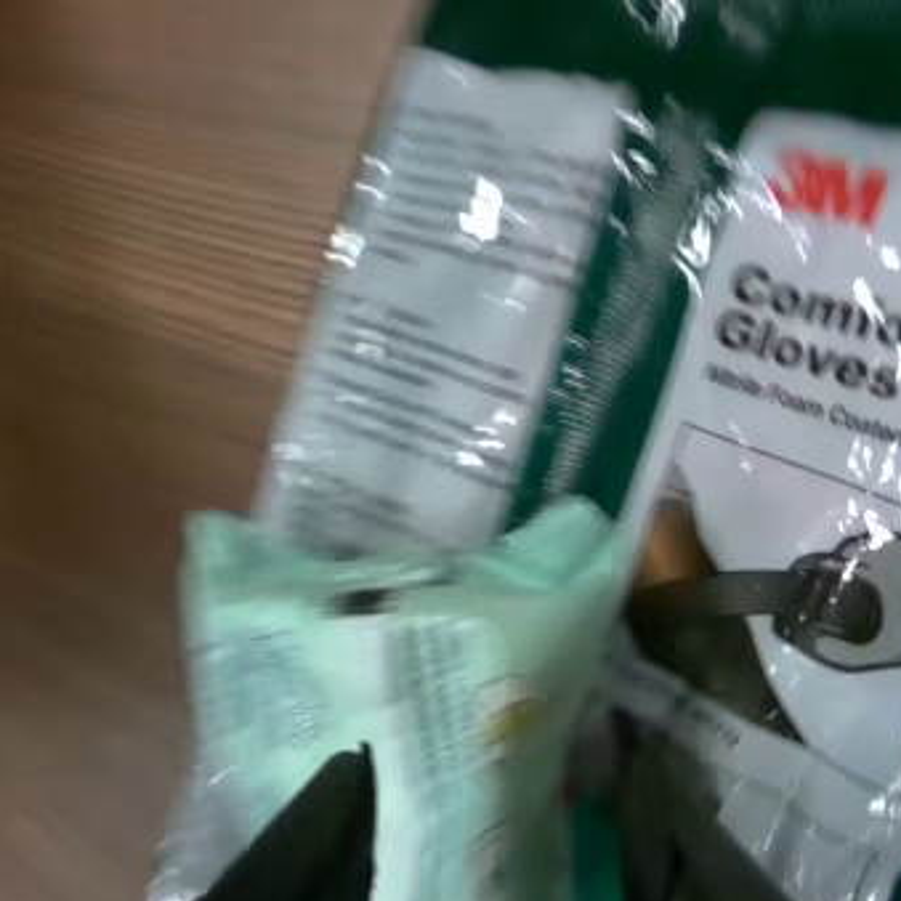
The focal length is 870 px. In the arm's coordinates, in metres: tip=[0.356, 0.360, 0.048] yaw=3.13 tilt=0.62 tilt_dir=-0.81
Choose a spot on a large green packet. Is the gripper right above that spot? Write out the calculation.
Large green packet: at (803, 264)
Going straight down, the gripper lands at: (589, 723)
Offset right in the image ~ 0.026 m
Offset up in the image ~ 0.065 m
Image right, in the arm's axes = (cos(yaw), sin(yaw)) = (cos(3.13), sin(3.13)) = (-1.000, 0.012)
Image up, in the arm's axes = (-sin(yaw), cos(yaw)) = (-0.012, -1.000)
Move = offset right * image right + offset up * image up = 0.026 * (-1.000, 0.012) + 0.065 * (-0.012, -1.000) = (-0.027, -0.065) m
New position = tip + move = (0.356, 0.360) + (-0.027, -0.065) = (0.329, 0.295) m
Length of the move = sqrt((-0.027)**2 + (-0.065)**2) = 0.070 m
Lined up (within 0.02 m)? 0.070 >= 0.02, so no
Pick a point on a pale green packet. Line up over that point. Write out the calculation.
Pale green packet: at (418, 655)
Going straight down, the gripper lands at: (589, 723)
Offset right in the image ~ -0.018 m
Offset up in the image ~ 0.010 m
Image right, in the arm's axes = (cos(yaw), sin(yaw)) = (cos(3.13), sin(3.13)) = (-1.000, 0.012)
Image up, in the arm's axes = (-sin(yaw), cos(yaw)) = (-0.012, -1.000)
Move = offset right * image right + offset up * image up = -0.018 * (-1.000, 0.012) + 0.010 * (-0.012, -1.000) = (0.018, -0.010) m
New position = tip + move = (0.356, 0.360) + (0.018, -0.010) = (0.374, 0.350) m
Length of the move = sqrt(0.018**2 + (-0.010)**2) = 0.021 m
Lined up before the move (within 0.02 m)? 0.021 >= 0.02, so no
